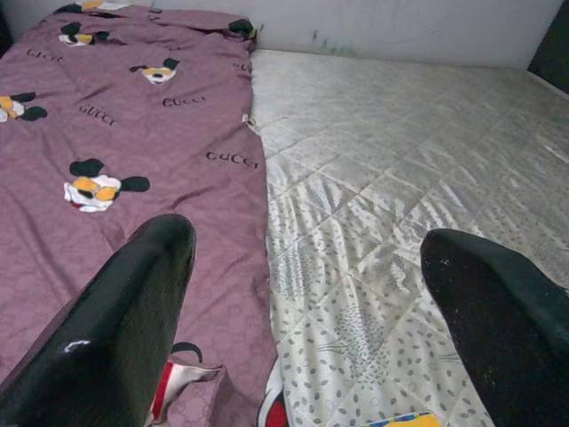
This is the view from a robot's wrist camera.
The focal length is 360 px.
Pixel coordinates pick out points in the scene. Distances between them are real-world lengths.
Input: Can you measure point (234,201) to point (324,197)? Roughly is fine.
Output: approx 17 cm
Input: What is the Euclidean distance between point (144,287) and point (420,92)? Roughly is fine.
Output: My estimate is 119 cm.
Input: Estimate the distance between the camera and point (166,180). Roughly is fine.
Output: It's about 61 cm away.
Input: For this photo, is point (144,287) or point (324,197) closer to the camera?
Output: The nearer one is point (144,287).
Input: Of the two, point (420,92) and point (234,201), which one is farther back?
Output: Point (420,92) sits farther back.
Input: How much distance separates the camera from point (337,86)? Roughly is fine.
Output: The camera is 107 cm from point (337,86).
